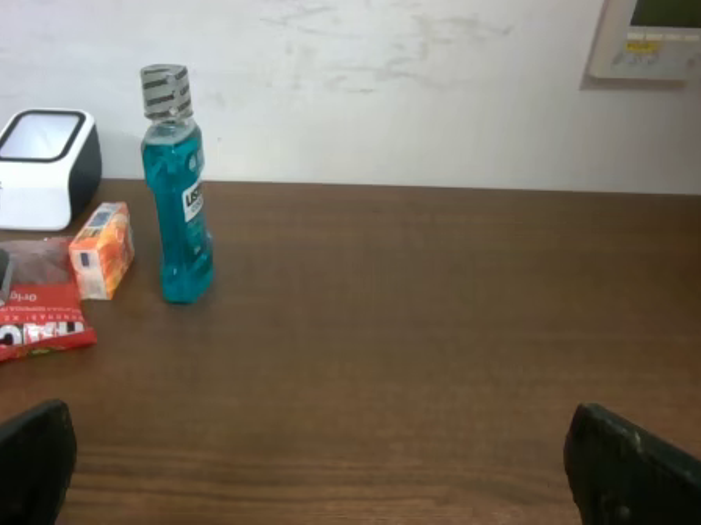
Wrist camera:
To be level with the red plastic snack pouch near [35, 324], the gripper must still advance 0.21 m.
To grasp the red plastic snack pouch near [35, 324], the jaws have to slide left.
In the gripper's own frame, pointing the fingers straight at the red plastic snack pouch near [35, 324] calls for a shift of 0.19 m to the left and 0.12 m down.
